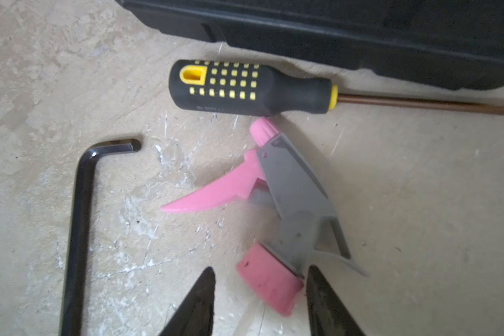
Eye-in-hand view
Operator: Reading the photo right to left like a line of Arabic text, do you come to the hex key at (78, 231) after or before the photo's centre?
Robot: After.
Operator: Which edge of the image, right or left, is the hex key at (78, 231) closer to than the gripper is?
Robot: Left.
